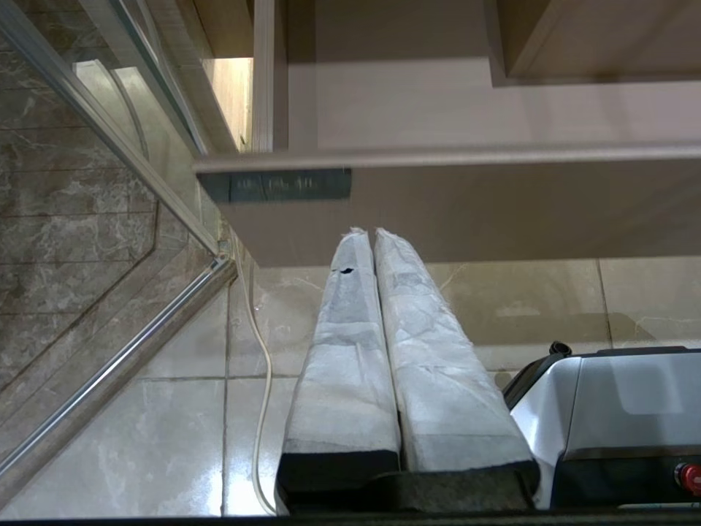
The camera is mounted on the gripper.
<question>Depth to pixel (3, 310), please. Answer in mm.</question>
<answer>626 millimetres.</answer>
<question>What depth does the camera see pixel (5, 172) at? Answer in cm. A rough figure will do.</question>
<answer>68 centimetres.</answer>
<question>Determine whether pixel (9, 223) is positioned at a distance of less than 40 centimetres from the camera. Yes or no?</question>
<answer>No.</answer>
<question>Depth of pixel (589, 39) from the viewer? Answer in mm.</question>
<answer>440 millimetres.</answer>
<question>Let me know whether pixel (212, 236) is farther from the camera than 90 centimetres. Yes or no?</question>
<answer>No.</answer>
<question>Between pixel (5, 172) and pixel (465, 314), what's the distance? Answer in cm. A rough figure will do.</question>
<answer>70 centimetres.</answer>
